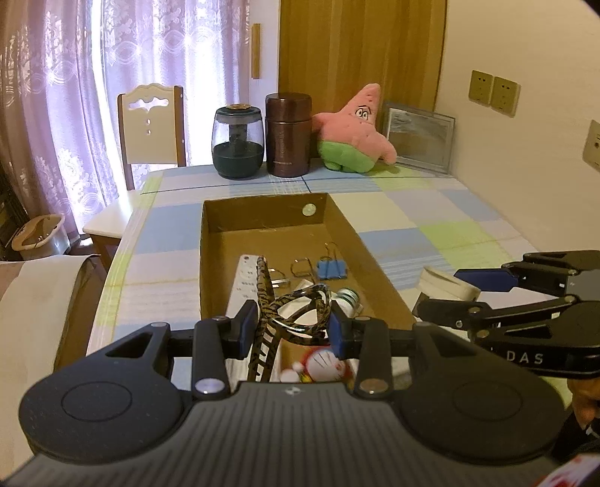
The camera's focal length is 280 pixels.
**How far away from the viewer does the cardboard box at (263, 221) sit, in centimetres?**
It's about 47.5 cm away.

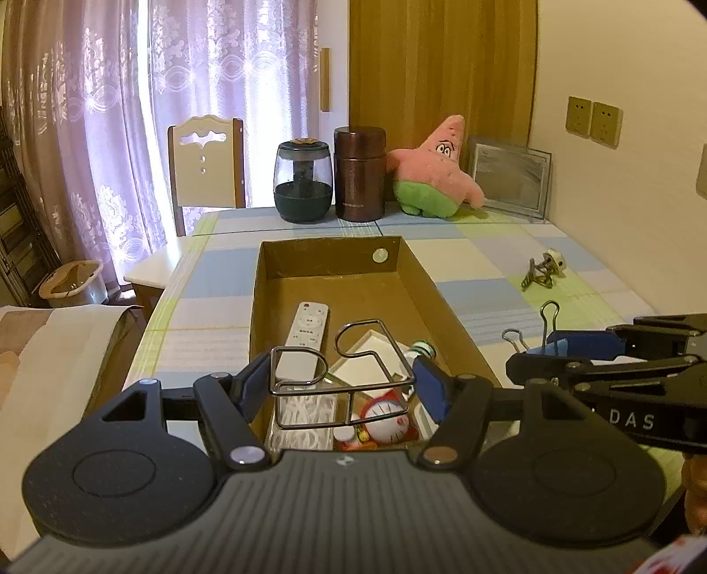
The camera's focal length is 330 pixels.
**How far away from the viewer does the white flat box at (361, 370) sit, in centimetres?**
It's about 34.9 cm away.

